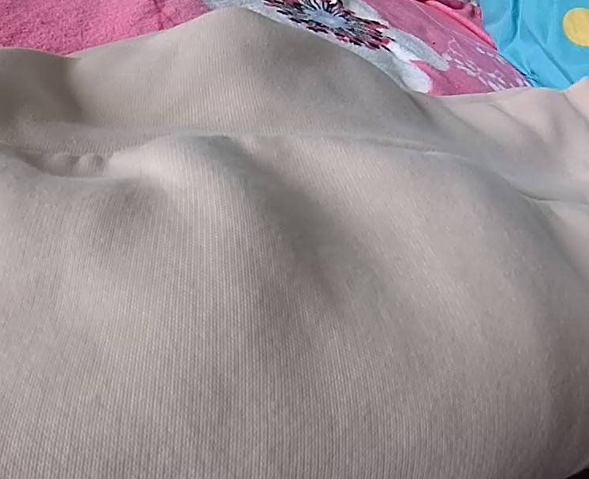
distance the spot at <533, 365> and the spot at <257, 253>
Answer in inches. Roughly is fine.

2 inches.

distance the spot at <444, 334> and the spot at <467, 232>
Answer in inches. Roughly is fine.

1 inch.

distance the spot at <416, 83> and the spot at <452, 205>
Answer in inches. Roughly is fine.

11 inches.

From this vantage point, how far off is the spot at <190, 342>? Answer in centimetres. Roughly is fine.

6 centimetres.

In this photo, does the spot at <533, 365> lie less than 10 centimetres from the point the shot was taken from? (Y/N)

Y.

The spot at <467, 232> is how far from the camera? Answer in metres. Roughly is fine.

0.09 metres.

